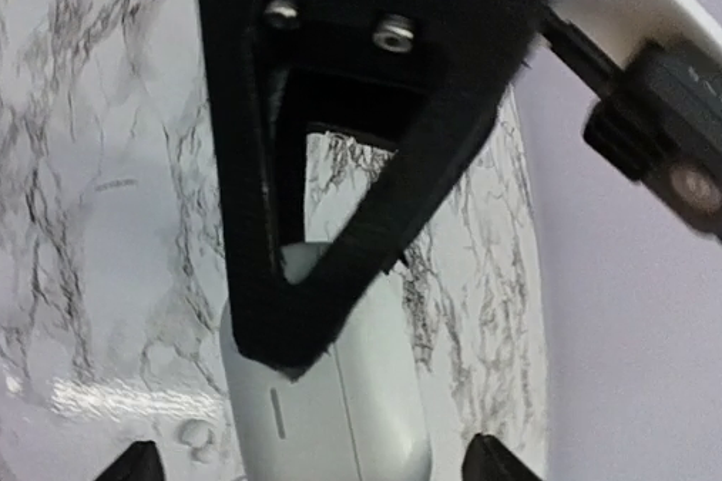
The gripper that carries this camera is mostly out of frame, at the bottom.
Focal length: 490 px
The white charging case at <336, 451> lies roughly 0.6 inches from the fingertips.
